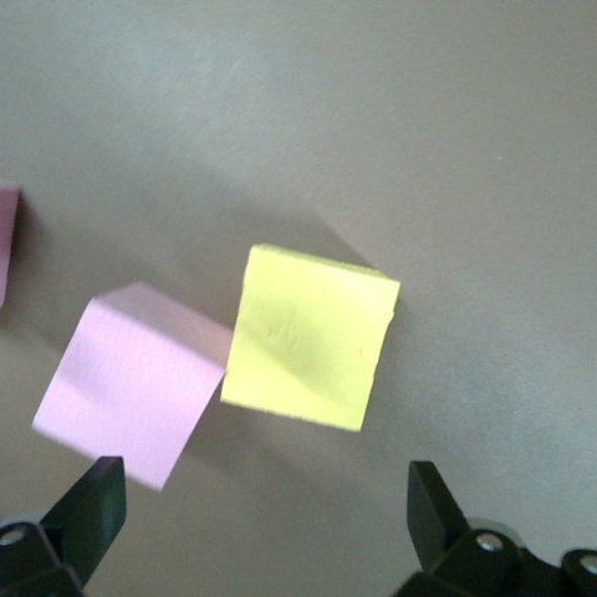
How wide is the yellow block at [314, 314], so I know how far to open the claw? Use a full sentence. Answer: The yellow block at [314, 314] is roughly 0.058 meters across.
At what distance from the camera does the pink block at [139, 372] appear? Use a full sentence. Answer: The camera is separated from the pink block at [139, 372] by 0.192 meters.
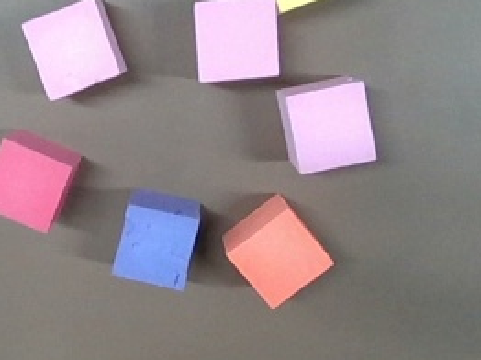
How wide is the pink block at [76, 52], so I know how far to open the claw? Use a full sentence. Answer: The pink block at [76, 52] is roughly 0.062 meters across.
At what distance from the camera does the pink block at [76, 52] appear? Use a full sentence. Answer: The camera is separated from the pink block at [76, 52] by 0.543 meters.
